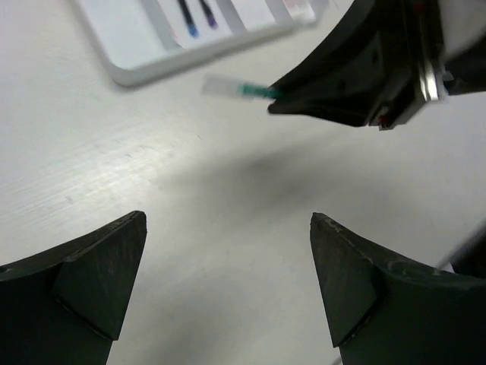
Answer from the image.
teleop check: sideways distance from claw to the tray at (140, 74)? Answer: 110mm to the left
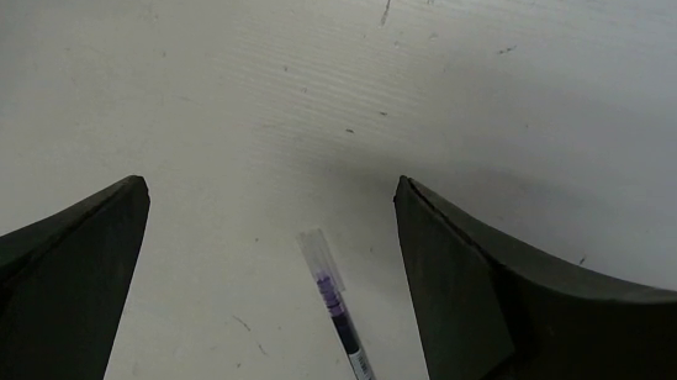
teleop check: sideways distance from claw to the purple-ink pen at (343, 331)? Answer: 39mm to the right
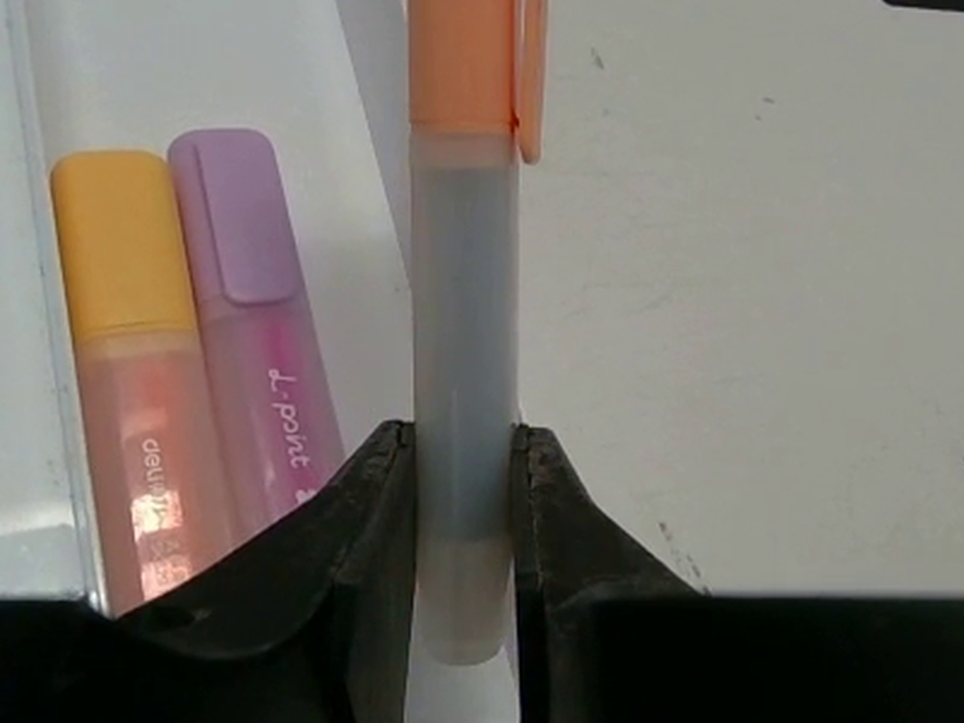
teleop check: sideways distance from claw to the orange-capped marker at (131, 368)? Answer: 65mm to the left
